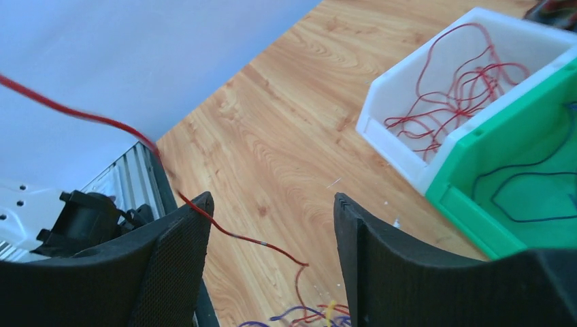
Q: Pulling the white plastic bin at 533,44 to centre it in the picture: is the trailing edge its left or right side?
1) left 2) right
A: 2)
Q: Does the white plastic bin at 533,44 fall inside the right half of the frame?
1) yes 2) no
A: 1)
Q: The green plastic bin at 522,135 would vanish from the frame earliest under a pan in which direction, left or right?
1) left 2) right
A: 1)
